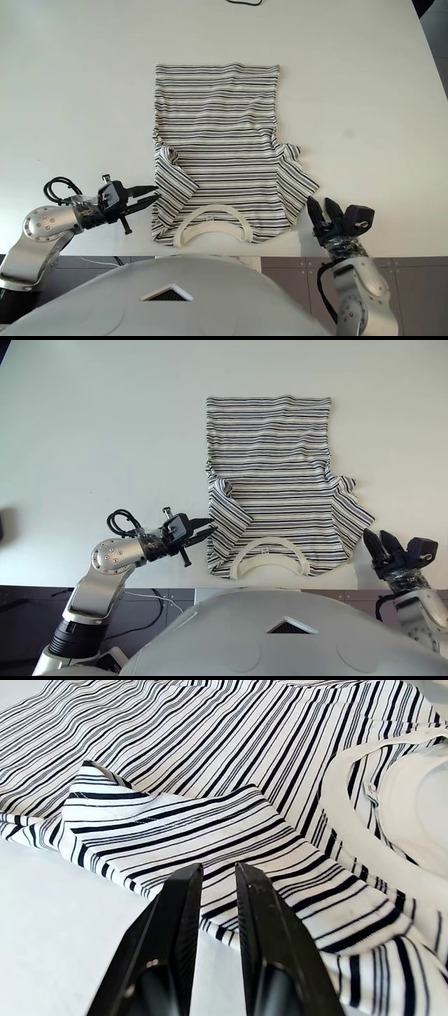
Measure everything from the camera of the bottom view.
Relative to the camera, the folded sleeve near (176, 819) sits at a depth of 15.1cm.
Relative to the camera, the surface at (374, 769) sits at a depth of 18.2cm.
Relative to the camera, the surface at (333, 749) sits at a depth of 20.3cm.
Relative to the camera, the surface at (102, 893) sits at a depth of 14.0cm.
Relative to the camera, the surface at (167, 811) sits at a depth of 15.2cm.
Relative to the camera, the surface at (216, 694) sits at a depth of 27.8cm.
